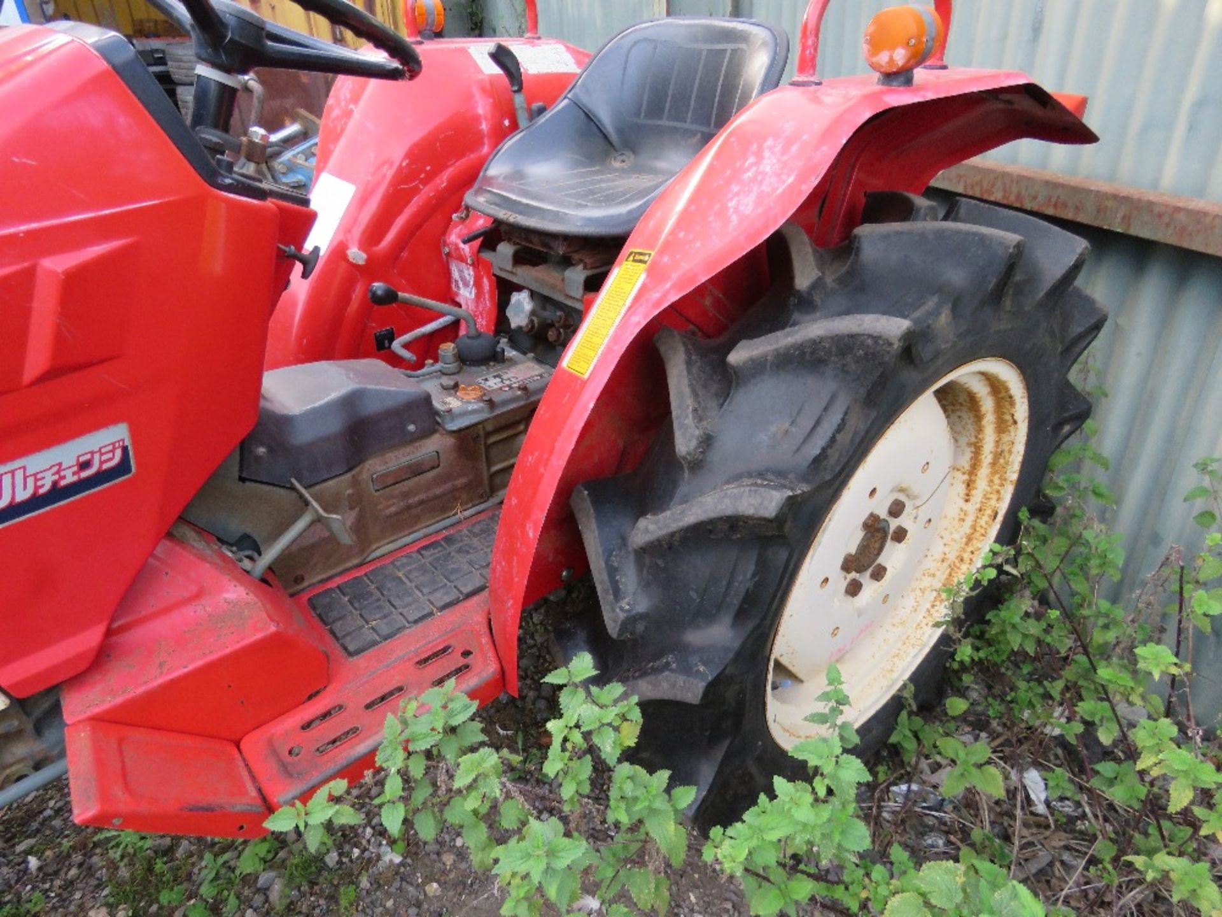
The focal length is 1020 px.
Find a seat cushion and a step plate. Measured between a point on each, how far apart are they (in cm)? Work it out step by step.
Seat cushion: pixel (628, 125), depth: about 176.3 cm
Step plate: pixel (408, 587), depth: about 137.7 cm
Gap in the image plane: about 80.8 cm
Depth gap = 176.3 - 137.7 = 38.6 cm
Distance = sqrt(gap in the image plane^2 + depth gap^2) = sqrt(80.8^2 + 38.6^2) = 89.5 cm
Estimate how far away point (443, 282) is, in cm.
178.8
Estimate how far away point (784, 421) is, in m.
1.079
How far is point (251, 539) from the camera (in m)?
1.294
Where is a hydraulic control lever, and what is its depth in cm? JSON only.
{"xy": [466, 344], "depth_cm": 160.0}
